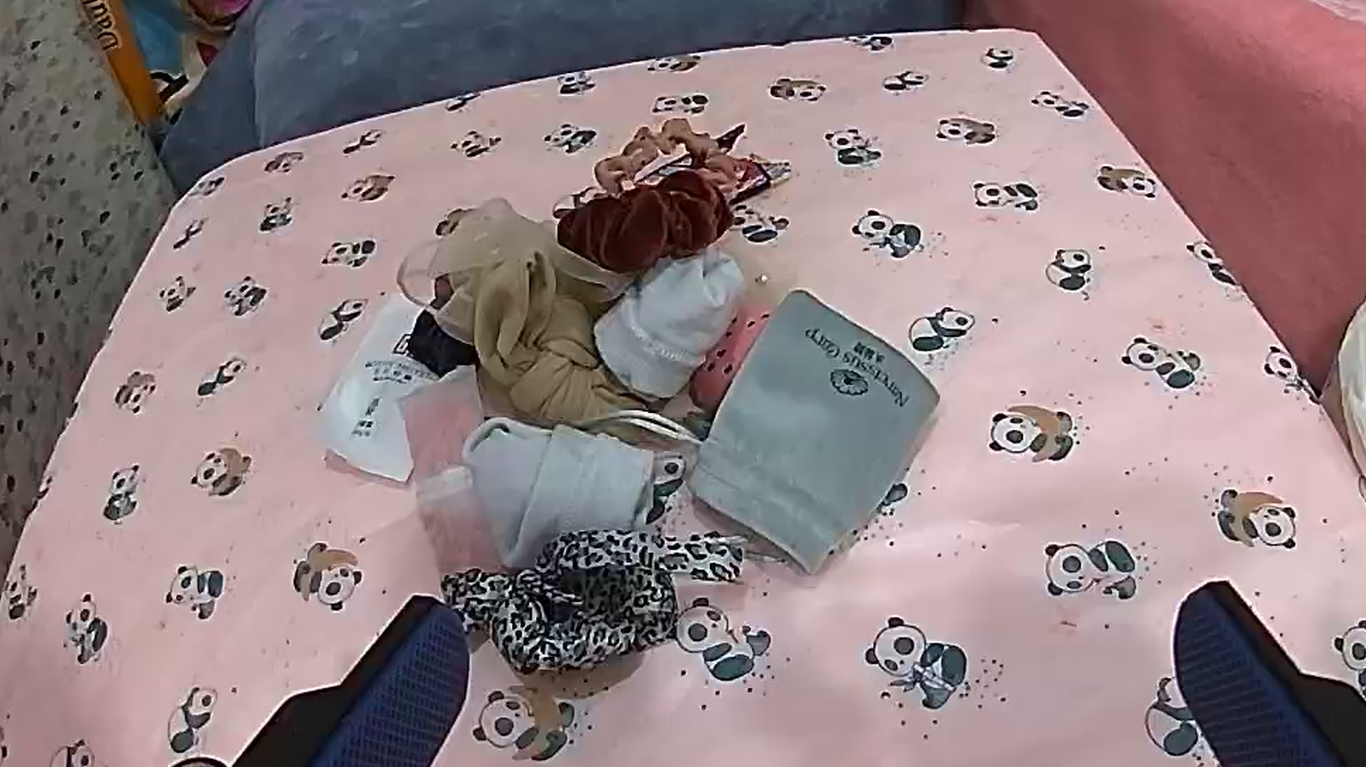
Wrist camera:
**Question:** Could you tell me the width of the grey pouch (mm)? Return JSON.
**Answer:** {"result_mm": 71}

**Question:** For this image, determine the depth of the grey pouch. (in mm) Return JSON.
**Answer:** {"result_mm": 322}

